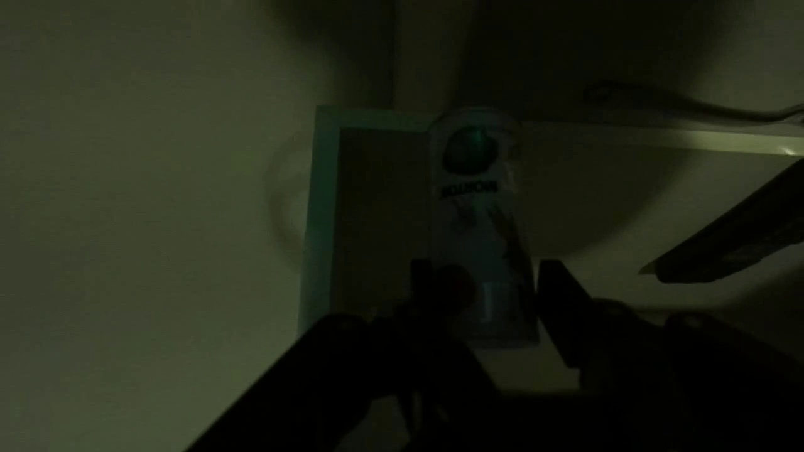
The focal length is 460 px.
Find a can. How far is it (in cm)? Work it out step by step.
Pixel: (478, 243)
Opposite edges: (468, 108), (488, 346)
Size in the image = √((488 − 468)² + (346 − 108)²) = 239 px
True size ≈ 9.0 cm
Distance from the camera = focal length × true size / size in the image = 460 × 9.0 / 239 = 17.3 cm
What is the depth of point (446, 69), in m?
0.23
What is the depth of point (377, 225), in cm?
35.6
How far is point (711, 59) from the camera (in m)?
0.22
